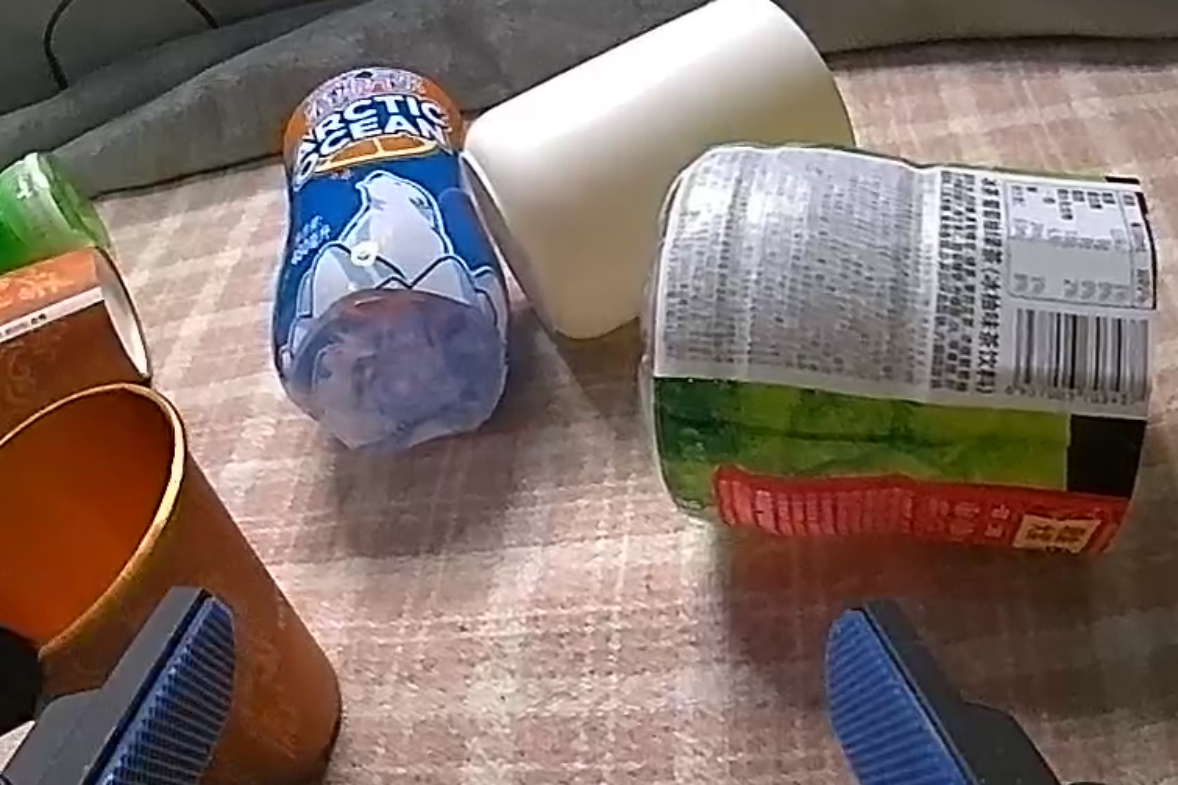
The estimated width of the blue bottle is 5.6 cm.
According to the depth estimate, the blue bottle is 22.9 cm from the camera.
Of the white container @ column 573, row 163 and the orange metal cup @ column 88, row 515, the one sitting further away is the white container.
